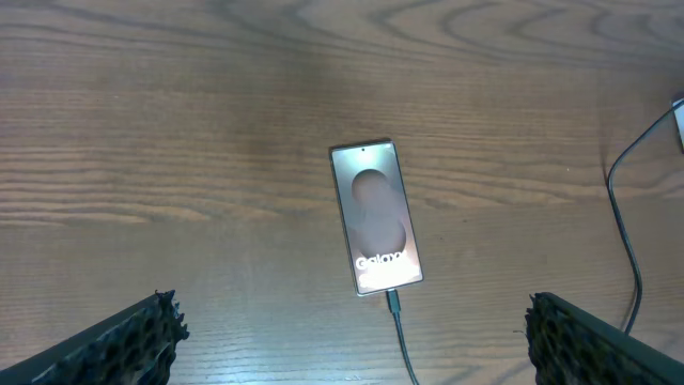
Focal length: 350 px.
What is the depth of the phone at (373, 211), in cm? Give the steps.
True size: about 16.3 cm
Opposite edges: (359, 143), (390, 287)
Size in the image = sqrt((390 - 359)^2 + (287 - 143)^2) = 147 px
Distance from the camera = focal length * true size / size in the image = 350 * 16.3 / 147 = 38.8 cm
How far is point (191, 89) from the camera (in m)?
0.382
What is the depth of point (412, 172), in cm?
41.2
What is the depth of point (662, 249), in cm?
45.7
